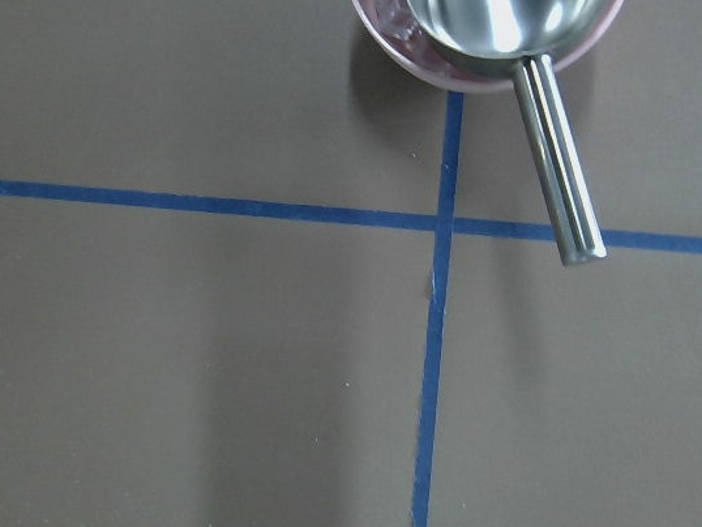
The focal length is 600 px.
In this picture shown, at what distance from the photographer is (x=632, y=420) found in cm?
36.3

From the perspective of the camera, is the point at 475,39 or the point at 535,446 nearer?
the point at 475,39

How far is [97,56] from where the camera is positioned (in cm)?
39.6

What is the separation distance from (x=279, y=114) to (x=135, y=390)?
0.200m

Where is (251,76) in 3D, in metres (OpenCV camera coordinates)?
(-0.064, -0.121, 0.387)

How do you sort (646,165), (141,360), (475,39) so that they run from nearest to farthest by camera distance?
(475,39), (646,165), (141,360)

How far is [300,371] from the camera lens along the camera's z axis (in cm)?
38.1

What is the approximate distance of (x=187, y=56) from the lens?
0.390 meters

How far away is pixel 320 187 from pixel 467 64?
130mm

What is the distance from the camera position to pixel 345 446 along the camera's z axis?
14.87 inches

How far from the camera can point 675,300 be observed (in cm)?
36.2

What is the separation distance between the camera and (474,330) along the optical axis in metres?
0.372

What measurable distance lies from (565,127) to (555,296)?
0.134 meters

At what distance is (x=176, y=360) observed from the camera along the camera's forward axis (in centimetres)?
38.8

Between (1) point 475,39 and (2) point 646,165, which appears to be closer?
(1) point 475,39

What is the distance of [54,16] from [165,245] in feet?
0.562

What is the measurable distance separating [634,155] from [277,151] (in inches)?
8.73

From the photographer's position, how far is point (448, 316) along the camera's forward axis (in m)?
0.373

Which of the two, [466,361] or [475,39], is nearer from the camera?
[475,39]

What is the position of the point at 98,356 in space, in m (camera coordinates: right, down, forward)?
(-0.162, 0.060, 0.393)

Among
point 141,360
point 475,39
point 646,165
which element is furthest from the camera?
point 141,360

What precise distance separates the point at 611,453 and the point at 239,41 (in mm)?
346

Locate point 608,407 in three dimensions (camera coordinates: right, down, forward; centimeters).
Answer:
(15.6, 8.7, 36.4)
